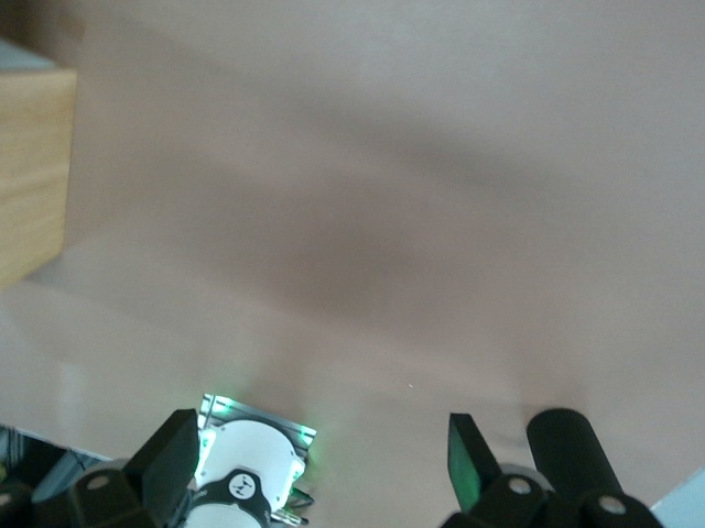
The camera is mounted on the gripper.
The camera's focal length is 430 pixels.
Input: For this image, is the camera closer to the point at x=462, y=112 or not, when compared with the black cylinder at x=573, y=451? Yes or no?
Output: Yes
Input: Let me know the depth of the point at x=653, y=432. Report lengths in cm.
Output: 62.9
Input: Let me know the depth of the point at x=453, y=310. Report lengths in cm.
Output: 57.4
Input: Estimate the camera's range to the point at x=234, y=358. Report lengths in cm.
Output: 65.5
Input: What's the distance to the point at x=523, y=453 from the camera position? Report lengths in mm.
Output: 679
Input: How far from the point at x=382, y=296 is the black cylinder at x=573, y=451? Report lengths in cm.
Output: 32.3
